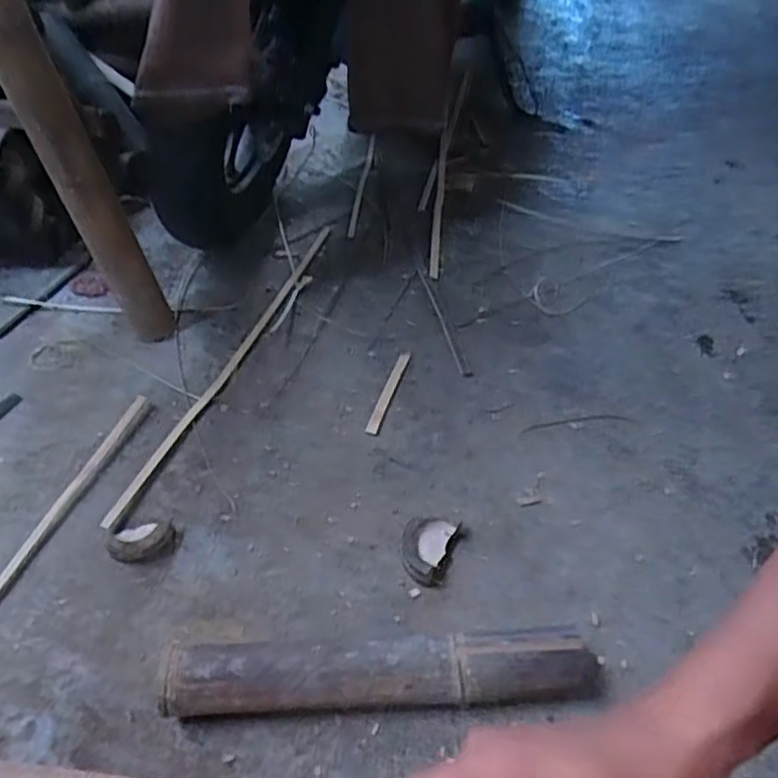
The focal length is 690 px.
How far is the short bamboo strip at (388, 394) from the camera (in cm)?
90.6
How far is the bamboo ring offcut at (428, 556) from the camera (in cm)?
73.6
